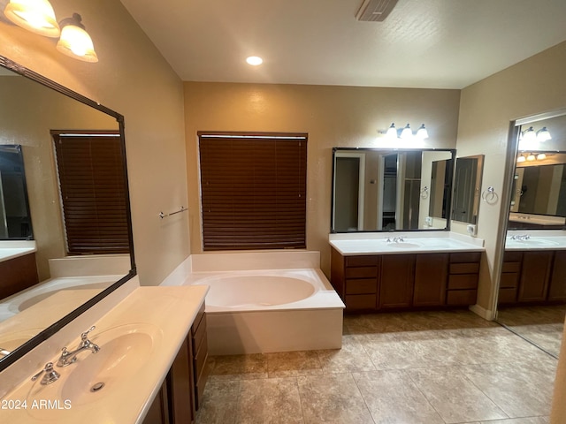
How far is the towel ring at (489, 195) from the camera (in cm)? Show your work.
Endpoints: (484, 190), (496, 203)
Real size ≈ 19.2 cm
Size in the image = √((496 − 484)² + (203 − 190)²) = 18 px
Focal length ≈ 230 px
Distance from the camera = focal length × real size / size in the image = 230 × 19.2 / 18 = 245.3 cm
